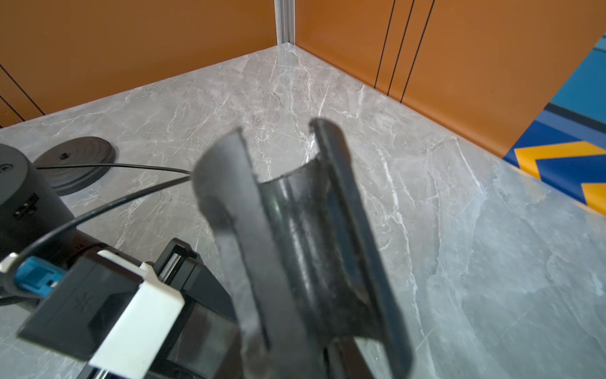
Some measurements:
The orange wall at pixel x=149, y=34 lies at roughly 499 millimeters from the camera.
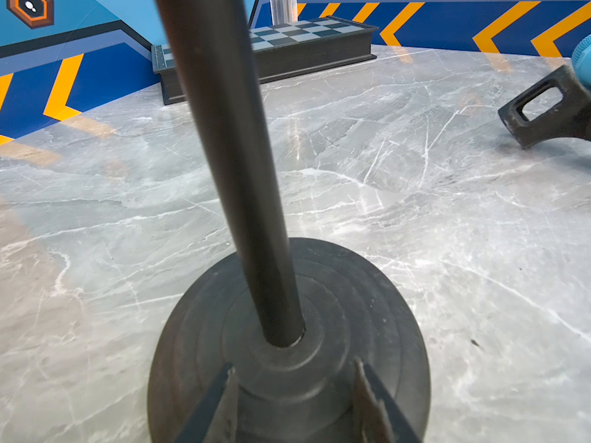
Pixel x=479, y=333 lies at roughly 132 millimeters from the camera.
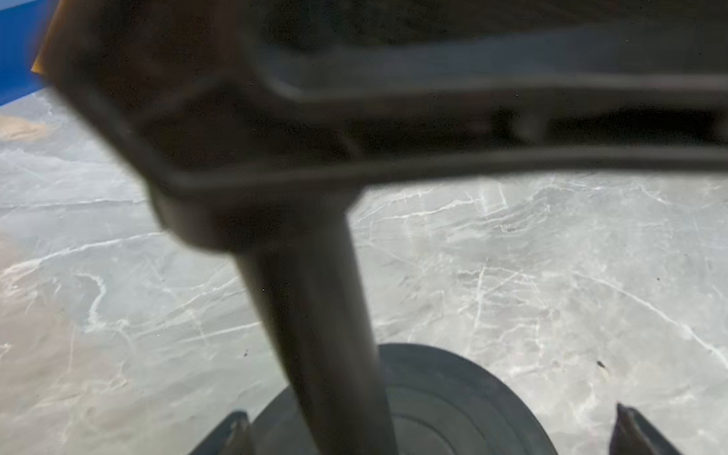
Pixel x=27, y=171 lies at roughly 325 millimeters from the camera.
